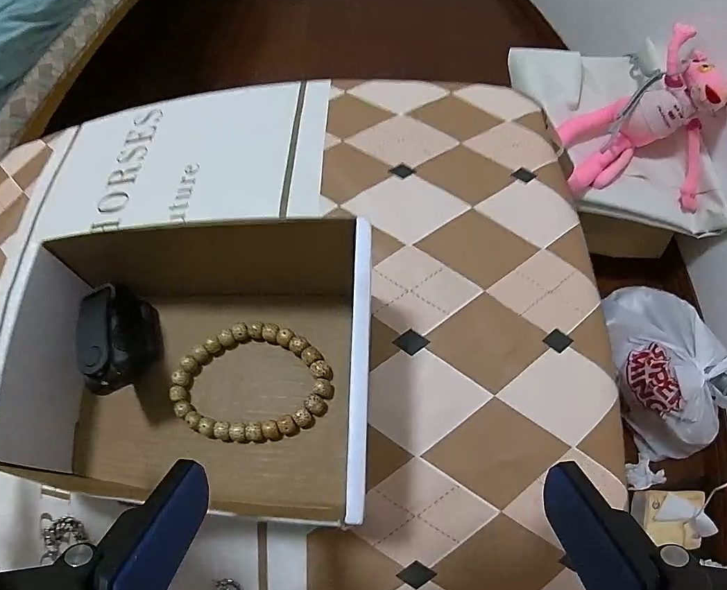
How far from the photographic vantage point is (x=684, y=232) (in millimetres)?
564

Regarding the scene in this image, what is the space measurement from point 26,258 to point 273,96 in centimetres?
23.7

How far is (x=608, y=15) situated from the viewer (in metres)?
0.733

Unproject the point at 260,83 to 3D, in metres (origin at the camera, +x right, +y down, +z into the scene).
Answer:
(-0.273, -0.570, 1.023)

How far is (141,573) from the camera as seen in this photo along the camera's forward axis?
0.063 metres

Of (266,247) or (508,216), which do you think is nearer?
(266,247)

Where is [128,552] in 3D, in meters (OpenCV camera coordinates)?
(-0.046, 0.048, 0.063)

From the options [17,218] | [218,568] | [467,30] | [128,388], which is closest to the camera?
[218,568]

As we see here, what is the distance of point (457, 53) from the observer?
1.076m

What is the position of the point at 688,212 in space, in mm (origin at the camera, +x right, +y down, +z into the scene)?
(543, -158, 562)

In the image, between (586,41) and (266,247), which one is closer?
(266,247)

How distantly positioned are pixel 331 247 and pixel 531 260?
0.411 feet

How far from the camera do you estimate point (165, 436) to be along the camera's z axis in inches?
7.92

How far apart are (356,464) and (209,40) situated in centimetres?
145.5

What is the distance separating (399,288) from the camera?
0.237 metres

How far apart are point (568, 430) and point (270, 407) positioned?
156 mm

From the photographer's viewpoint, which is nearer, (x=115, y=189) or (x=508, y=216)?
(x=508, y=216)

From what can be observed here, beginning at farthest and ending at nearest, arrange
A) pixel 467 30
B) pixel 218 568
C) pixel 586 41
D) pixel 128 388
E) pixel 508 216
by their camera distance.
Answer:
pixel 467 30, pixel 586 41, pixel 508 216, pixel 128 388, pixel 218 568

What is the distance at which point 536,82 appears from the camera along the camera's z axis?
2.289 ft

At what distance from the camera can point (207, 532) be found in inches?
7.09

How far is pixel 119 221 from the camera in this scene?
0.268m

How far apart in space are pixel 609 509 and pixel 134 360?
8.03 inches

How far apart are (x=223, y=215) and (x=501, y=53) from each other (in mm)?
1176
